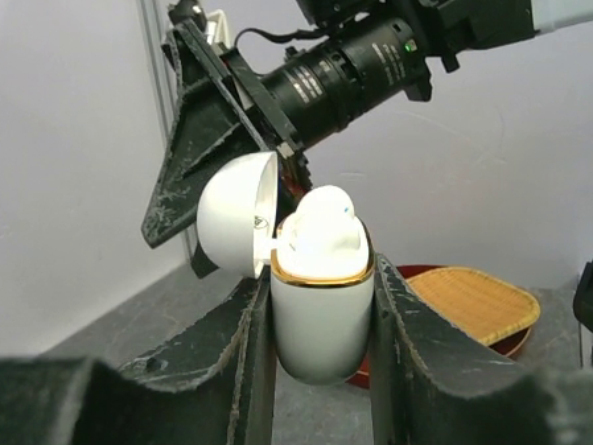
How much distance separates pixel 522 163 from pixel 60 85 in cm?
71.7

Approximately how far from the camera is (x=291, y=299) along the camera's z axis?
0.339 feet

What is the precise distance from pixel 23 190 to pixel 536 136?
2.475 ft

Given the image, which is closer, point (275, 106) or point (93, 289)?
point (275, 106)

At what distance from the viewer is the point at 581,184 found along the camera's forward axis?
73.1 cm

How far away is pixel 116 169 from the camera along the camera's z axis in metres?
0.92

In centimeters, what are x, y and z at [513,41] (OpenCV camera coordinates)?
(14.3, -12.0, 32.8)

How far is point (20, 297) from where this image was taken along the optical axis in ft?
2.55

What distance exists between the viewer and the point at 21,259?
0.78 meters

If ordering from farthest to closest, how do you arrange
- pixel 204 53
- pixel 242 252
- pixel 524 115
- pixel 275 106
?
pixel 524 115 > pixel 275 106 > pixel 204 53 > pixel 242 252

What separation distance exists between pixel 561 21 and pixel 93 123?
0.75 metres

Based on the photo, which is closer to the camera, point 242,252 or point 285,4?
point 242,252

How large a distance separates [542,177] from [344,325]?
2.442ft

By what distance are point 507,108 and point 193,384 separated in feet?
2.53

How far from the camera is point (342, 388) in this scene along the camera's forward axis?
602 millimetres

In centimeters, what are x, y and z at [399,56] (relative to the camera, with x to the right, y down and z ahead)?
(6.6, -10.7, 32.4)

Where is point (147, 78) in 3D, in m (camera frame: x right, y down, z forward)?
(-0.277, -0.269, 0.971)

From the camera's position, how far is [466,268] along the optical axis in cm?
77.1

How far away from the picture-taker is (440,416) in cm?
5.1

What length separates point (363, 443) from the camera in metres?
0.52

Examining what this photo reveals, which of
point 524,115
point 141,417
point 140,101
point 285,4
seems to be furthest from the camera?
point 140,101

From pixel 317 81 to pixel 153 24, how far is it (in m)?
0.75

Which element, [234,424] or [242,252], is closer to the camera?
[234,424]
